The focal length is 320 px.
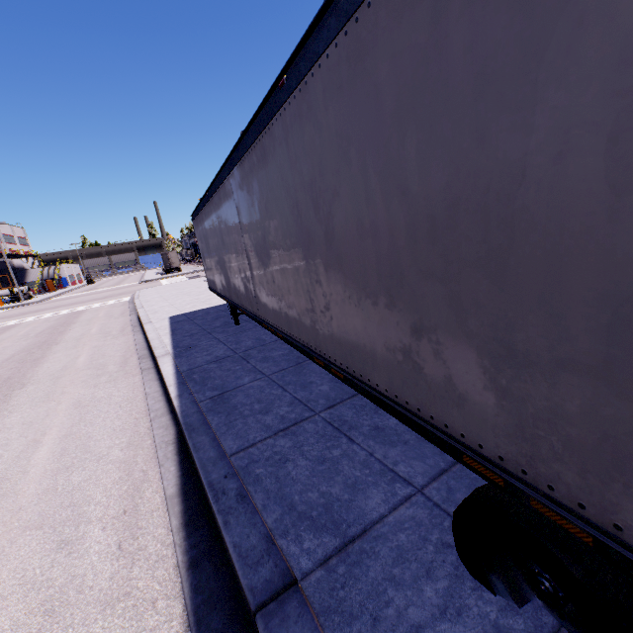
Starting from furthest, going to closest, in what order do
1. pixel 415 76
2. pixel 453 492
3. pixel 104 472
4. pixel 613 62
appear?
pixel 104 472, pixel 453 492, pixel 415 76, pixel 613 62

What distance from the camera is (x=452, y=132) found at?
56.7 inches

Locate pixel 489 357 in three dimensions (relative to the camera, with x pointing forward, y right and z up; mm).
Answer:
(1570, 856, -204)

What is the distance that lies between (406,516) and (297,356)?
4.14 meters

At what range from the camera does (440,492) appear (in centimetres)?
279

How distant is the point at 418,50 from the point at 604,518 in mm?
2180

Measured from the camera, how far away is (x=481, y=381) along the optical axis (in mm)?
1650

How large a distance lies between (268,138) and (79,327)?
17.2 metres

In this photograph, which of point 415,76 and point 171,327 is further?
point 171,327

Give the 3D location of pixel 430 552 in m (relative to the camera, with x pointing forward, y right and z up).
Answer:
(2.30, 0.83, -1.71)

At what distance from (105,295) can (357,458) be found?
37972 mm

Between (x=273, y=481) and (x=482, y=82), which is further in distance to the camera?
(x=273, y=481)

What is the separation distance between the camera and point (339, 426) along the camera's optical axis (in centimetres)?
395

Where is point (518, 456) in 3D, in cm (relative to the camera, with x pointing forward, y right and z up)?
(156, 100, -69)

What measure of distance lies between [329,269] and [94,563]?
11.5 feet

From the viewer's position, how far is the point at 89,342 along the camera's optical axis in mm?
12234

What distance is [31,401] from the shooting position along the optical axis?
726 cm

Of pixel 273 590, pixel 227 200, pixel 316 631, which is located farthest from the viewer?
pixel 227 200

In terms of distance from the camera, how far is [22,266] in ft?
227

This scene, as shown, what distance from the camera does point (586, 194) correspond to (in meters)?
1.06

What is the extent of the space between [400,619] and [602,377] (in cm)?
190

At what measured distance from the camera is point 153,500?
361 cm

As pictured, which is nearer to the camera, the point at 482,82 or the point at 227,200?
the point at 482,82
